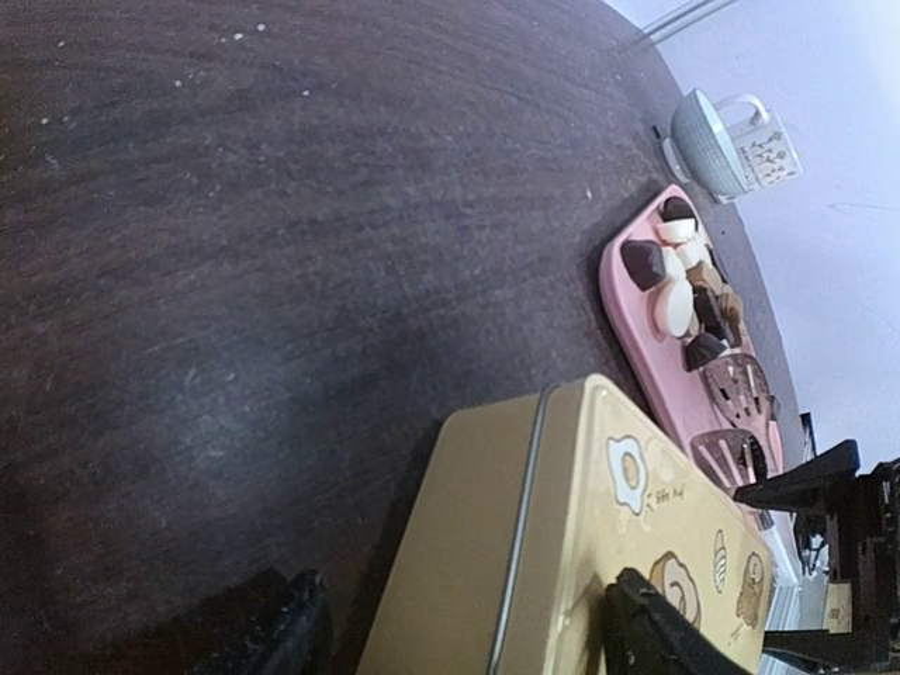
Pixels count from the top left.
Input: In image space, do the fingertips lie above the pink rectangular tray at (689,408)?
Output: No.
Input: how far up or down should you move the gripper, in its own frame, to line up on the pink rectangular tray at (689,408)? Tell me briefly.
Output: It's 60 mm down in the gripper's frame.
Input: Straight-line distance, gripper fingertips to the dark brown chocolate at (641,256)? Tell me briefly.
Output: roughly 215 mm
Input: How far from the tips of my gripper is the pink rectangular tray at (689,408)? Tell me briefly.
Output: approx 233 mm
